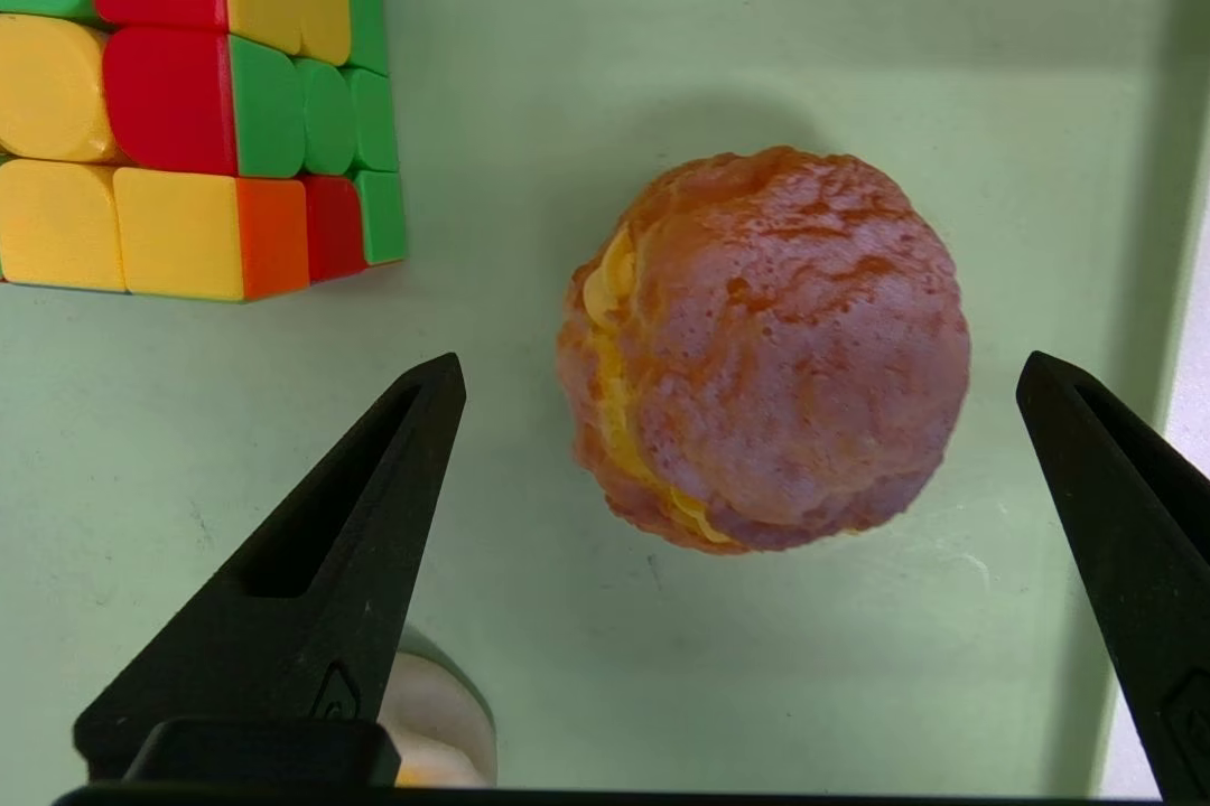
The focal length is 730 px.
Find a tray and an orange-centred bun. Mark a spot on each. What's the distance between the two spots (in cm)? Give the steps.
Tray: pixel (876, 662), depth: about 18.1 cm
Orange-centred bun: pixel (762, 345), depth: about 10.4 cm
Difference across the image: about 8.2 cm
Depth difference = 18.1 - 10.4 = 7.7 cm
Straight-line distance = sqrt(difference across the image^2 + depth difference^2) = sqrt(8.2^2 + 7.7^2) = 11.2 cm
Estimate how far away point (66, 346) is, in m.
0.17
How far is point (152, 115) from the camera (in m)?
0.10
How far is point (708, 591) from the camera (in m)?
0.18
